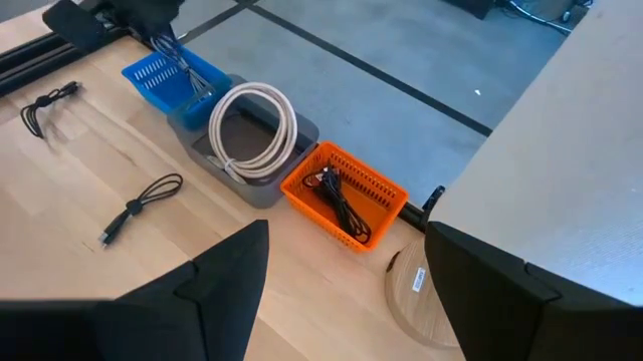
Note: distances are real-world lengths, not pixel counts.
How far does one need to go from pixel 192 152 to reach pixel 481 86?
1984mm

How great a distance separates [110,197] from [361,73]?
5.556 ft

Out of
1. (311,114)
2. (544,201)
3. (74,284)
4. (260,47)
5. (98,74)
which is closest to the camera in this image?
(544,201)

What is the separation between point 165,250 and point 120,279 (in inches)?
2.49

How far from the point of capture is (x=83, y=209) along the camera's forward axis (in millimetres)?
467

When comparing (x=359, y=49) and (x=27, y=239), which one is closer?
(x=27, y=239)

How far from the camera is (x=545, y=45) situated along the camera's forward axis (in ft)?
7.545

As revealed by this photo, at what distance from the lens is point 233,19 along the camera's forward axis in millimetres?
2104

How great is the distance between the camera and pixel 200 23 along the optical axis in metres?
2.049

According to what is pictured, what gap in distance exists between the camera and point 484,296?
0.247 ft

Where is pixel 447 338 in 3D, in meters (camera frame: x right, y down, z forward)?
(0.155, 0.194, 0.392)

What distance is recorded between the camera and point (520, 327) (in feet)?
0.212

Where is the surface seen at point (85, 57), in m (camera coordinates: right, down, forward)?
(-0.454, -0.235, 0.626)

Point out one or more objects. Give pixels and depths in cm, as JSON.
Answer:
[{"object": "orange basket", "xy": [347, 196], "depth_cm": 51.4}]

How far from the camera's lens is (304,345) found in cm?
40.3

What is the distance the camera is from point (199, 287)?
62 millimetres

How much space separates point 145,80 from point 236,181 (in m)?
0.271

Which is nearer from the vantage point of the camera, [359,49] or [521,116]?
[521,116]
